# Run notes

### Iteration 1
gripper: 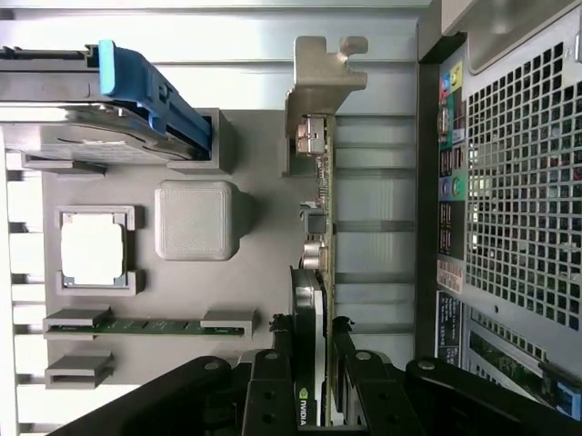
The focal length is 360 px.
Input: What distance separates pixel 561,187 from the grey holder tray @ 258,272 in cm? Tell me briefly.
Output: Estimated: 19.2 centimeters.

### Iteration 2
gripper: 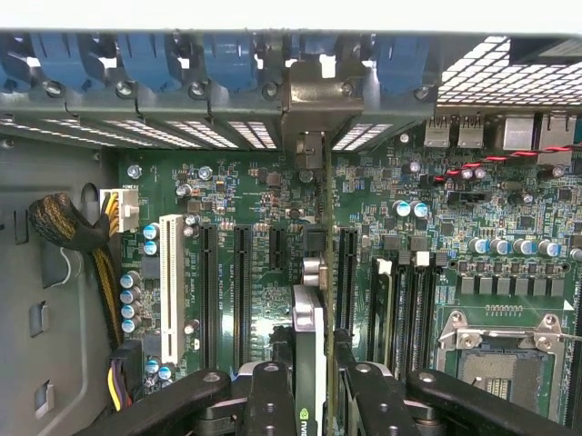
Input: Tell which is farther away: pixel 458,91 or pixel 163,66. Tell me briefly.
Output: Farther: pixel 458,91
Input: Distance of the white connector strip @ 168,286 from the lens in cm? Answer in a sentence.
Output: It's roughly 20.5 centimeters from the lens.
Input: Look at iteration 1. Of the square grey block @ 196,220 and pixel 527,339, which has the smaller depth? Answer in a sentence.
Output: It looks like the square grey block @ 196,220 is nearer.
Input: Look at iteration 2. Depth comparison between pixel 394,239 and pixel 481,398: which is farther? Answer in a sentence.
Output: Pixel 394,239 is deeper.
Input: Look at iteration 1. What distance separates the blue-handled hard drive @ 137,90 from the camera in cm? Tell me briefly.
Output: Somewhere near 11.5 centimeters.
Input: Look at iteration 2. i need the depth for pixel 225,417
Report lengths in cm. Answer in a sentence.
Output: That's 9.2 centimeters.
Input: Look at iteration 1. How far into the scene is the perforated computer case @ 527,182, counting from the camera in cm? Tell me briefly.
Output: About 15.8 centimeters from the camera.
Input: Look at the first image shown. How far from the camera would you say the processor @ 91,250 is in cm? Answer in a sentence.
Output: The processor @ 91,250 sits about 25.3 centimeters away.
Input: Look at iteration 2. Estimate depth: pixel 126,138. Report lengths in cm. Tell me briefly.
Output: 16.1 centimeters from the camera.
